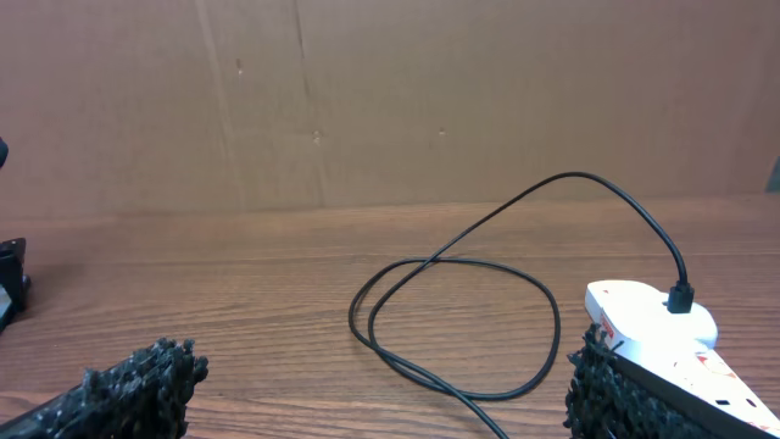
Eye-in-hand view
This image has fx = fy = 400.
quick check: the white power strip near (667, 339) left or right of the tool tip right
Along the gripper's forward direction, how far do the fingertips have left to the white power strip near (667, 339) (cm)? 13.9
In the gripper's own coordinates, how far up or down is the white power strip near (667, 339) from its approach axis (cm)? down by 11.6
